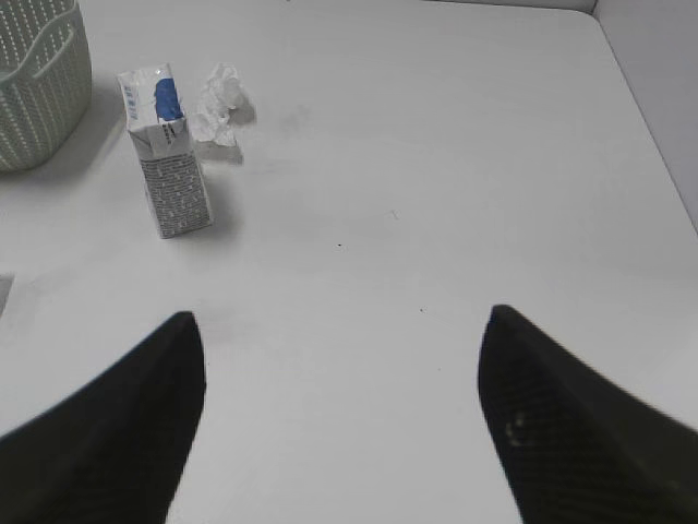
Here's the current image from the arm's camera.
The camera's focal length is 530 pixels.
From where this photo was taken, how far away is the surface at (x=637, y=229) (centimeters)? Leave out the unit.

42.7

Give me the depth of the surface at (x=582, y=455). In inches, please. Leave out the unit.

3.1

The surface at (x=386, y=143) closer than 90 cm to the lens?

Yes

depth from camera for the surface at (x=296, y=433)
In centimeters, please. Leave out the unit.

31.7

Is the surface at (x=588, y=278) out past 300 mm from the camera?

Yes

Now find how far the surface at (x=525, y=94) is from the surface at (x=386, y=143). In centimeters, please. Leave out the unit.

15.9

